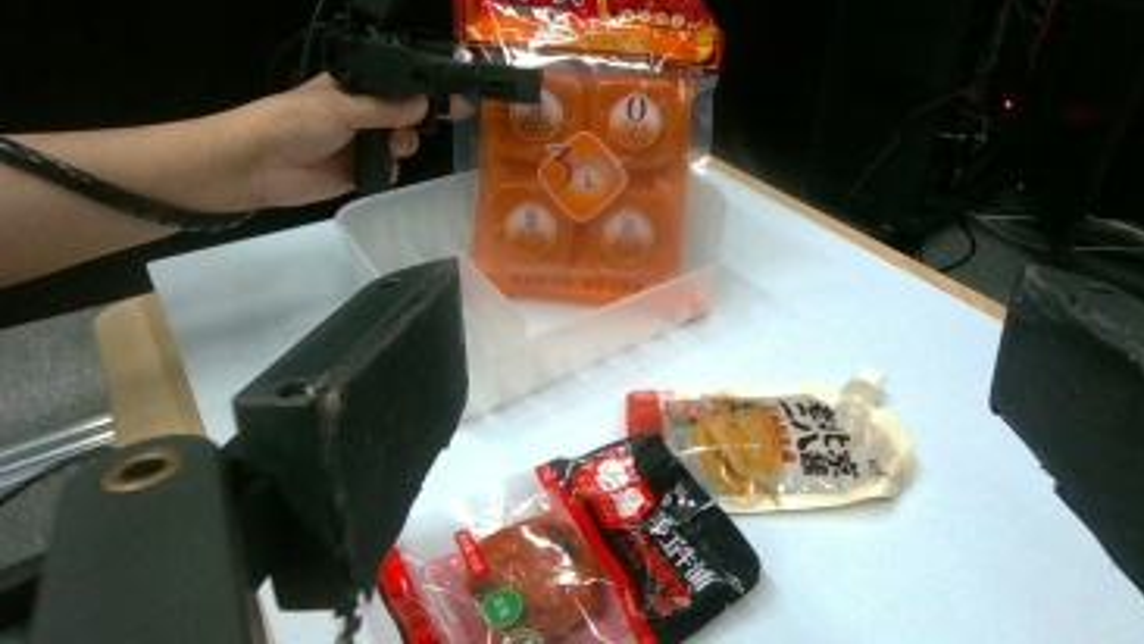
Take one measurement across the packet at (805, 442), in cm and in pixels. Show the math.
Physical span ≈ 13.7 cm
Edge pixels: (678, 454), (906, 433)
Span in the image = √((906 − 678)² + (454 − 433)²) = 229 px
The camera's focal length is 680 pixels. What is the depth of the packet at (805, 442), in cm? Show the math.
Depth = focal length × physical span ÷ span in the image = 680 × 13.7 ÷ 229 = 40.7 cm
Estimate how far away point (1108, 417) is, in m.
0.074
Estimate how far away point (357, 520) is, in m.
0.068
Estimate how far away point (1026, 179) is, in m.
2.054
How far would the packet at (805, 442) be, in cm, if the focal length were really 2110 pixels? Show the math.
Depth = focal length × physical span ÷ span in the image = 2110 × 13.7 ÷ 229 = 126.2 cm
